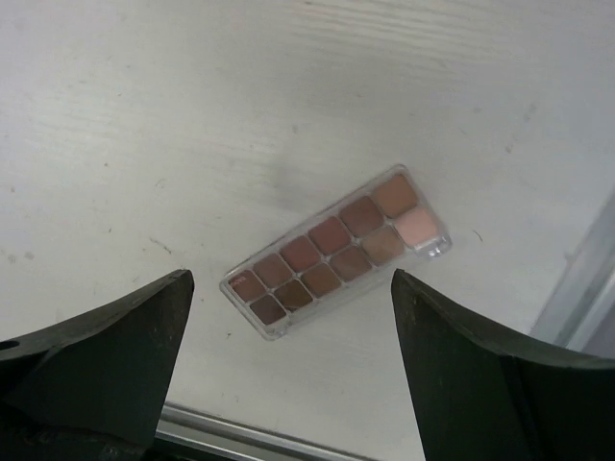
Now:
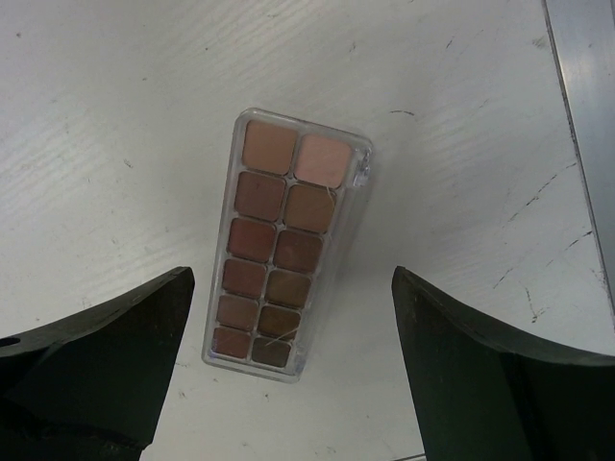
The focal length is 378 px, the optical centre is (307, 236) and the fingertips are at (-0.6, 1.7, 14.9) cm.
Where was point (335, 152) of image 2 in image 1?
[427, 226]
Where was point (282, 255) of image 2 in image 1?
[339, 259]
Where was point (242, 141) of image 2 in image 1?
[383, 179]
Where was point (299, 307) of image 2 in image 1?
[316, 295]
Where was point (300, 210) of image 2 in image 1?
[376, 242]
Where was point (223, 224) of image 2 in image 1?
[322, 214]
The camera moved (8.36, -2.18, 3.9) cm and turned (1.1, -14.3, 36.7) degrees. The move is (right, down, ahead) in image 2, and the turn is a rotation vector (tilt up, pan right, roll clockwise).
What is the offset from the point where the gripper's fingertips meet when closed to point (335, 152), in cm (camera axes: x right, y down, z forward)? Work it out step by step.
Match in image 1: (427, 226)
Lens distortion: small
Without the rotation = (427, 226) rotated by (-1.1, 14.3, -36.7) degrees = (502, 123)
Disparity in x = 502 - 335 = 167 px
Pixels from centre = 502 - 307 = 195 px
Depth = (focal length × move right - pixels from centre × move ahead) / disparity = (378 × 8.36 - 195 × 3.9) / 167 = (3160.08 - 760.5) / 167 = 2399.58 / 167 = 14.4 cm
Right of the camera = (x - centre x) × depth / focal length = (335 - 307) × 14.4 / 378 = 1.1 cm
Down from the camera = (y - centre y) × depth / focal length = (152 - 236) × 14.4 / 378 = -3.2 cm
Offset = (right, down, depth) - fingertips = (1.1, -3.2, 14.4) - (-0.6, 1.7, 14.9) = (1.7, -4.9, -0.5) cm
Would closing now pinch that exact spot? no
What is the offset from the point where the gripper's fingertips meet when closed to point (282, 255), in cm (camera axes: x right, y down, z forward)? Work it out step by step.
Match in image 1: (339, 259)
Lens distortion: small
Without the rotation = (339, 259) rotated by (-1.1, 14.3, -36.7) degrees = (442, 212)
Disparity in x = 442 - 282 = 160 px
Pixels from centre = 442 - 307 = 135 px
Depth = (focal length × move right - pixels from centre × move ahead) / disparity = (378 × 8.36 - 135 × 3.9) / 160 = (3160.08 - 526.5) / 160 = 2633.58 / 160 = 16.5 cm
Right of the camera = (x - centre x) × depth / focal length = (282 - 307) × 16.5 / 378 = -1.1 cm
Down from the camera = (y - centre y) × depth / focal length = (255 - 236) × 16.5 / 378 = 0.8 cm
Offset = (right, down, depth) - fingertips = (-1.1, 0.8, 16.5) - (-0.6, 1.7, 14.9) = (-0.5, -0.9, 1.6) cm
Would closing now pinch that exact spot? no
